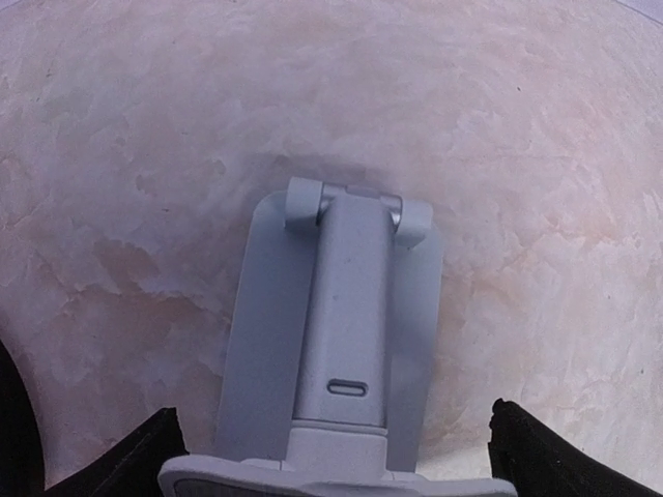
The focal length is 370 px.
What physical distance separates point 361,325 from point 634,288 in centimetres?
15.5

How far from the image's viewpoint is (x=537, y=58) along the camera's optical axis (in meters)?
0.17

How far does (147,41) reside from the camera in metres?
0.14

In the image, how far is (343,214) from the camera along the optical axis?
10.3 cm

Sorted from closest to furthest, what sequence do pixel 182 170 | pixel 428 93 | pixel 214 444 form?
pixel 214 444 < pixel 182 170 < pixel 428 93

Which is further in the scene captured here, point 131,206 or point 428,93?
point 428,93

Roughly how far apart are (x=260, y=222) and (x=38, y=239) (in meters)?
0.10

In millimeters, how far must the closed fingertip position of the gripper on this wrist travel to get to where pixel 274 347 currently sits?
33

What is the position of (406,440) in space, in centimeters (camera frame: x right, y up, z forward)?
(2.5, -6.5, 11.1)

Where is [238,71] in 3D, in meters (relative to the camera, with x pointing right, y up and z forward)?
(-0.040, 0.077, 0.142)

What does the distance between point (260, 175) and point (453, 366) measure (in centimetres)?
9.9

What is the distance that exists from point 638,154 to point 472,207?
0.14 m

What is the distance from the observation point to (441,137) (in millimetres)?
144

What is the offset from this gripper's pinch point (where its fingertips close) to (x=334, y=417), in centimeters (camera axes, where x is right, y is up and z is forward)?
(-0.1, 1.5, -2.3)

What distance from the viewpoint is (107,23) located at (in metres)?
0.14

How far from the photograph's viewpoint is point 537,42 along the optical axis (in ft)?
0.56

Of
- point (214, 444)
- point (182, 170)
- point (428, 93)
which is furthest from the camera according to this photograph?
point (428, 93)

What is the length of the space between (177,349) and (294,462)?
70 mm

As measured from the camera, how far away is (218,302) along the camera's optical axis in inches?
4.70

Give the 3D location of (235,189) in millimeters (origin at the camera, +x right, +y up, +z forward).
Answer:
(-35, 22, 129)

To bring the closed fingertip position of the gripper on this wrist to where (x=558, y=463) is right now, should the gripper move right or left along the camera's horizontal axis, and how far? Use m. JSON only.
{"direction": "right", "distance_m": 0.047}

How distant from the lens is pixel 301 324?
114mm

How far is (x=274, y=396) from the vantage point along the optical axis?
0.355 ft

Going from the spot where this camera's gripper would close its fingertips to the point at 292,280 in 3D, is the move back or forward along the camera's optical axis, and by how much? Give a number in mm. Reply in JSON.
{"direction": "forward", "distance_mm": 23}

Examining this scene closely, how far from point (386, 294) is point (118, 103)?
138mm

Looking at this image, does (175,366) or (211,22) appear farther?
(211,22)

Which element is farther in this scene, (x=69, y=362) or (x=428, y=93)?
(x=428, y=93)
